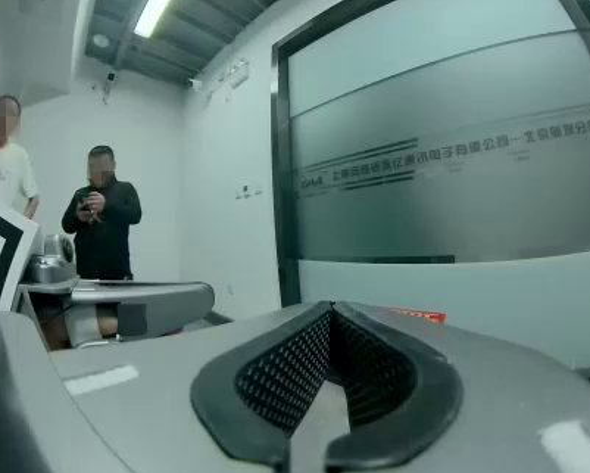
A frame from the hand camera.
What depth would a depth sensor at the camera report for the surface at (320, 121)?
1.3 metres
Which object has the greater depth, the surface at (346, 273) or the surface at (140, 174)?
the surface at (140, 174)
Looking at this photo, what's the depth of the surface at (475, 184)?
0.8 metres
Given the surface at (181, 12) and the surface at (386, 105), return the one farther from the camera.
the surface at (181, 12)
